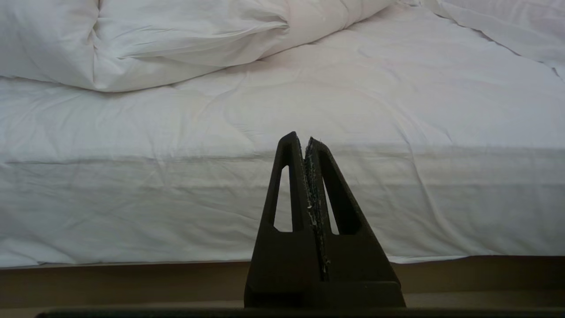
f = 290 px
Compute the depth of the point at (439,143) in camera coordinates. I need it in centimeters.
40.0 cm
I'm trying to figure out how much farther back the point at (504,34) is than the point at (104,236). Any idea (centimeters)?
17.3 cm
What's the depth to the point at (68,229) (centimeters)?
46.4 cm
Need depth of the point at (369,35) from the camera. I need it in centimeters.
75.8 cm
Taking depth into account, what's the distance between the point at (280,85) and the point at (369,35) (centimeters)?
39.2 cm
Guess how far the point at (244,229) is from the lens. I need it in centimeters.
46.8 cm
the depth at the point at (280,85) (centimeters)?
51.6 cm
